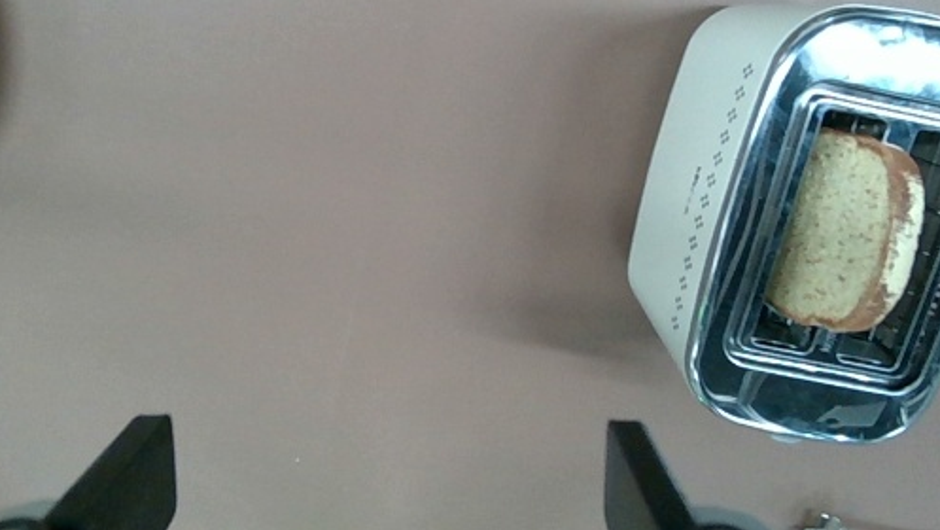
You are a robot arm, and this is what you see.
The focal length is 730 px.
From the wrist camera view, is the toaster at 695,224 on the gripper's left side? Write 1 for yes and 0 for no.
0
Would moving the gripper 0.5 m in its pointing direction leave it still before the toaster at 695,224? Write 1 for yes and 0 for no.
0
